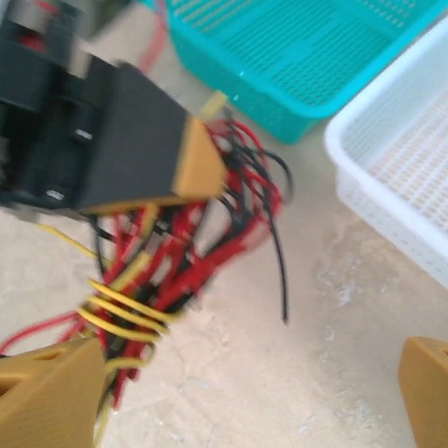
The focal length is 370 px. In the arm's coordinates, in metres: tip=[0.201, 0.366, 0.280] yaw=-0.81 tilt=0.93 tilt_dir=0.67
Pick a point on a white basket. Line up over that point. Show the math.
White basket: at (437, 159)
Spot straight below the gripper: (219, 387)
Error right in the image ≈ 0.262 m
Error up in the image ≈ 0.261 m
Image right, in the arm's axes = (cos(yaw), sin(yaw)) = (cos(-0.81), sin(-0.81)) = (0.689, -0.724)
Image up, in the arm's axes = (-sin(yaw), cos(yaw)) = (0.724, 0.689)
Move = error right × image right + error up × image up = 0.262 × (0.689, -0.724) + 0.261 × (0.724, 0.689) = (0.369, -0.010) m
New position = tip + move = (0.201, 0.366) + (0.369, -0.010) = (0.570, 0.356) m
Distance to move = √(0.369² + (-0.010)²) = 0.369 m
Lined up to begin with (within 0.02 m)? 0.369 ≥ 0.02, so no
